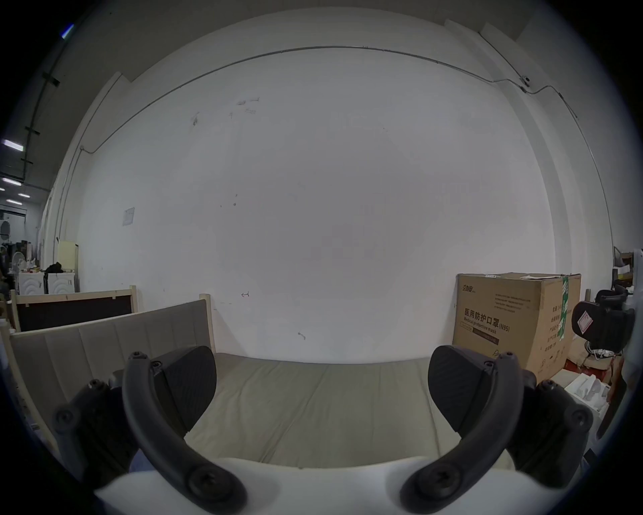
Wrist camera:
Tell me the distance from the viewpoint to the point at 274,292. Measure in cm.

102.3 cm

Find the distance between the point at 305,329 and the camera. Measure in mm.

1001 mm

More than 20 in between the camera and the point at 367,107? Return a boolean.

true

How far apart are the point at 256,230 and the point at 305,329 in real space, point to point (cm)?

62.3 cm

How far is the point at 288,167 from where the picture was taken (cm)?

105.0 cm

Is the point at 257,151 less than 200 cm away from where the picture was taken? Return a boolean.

true

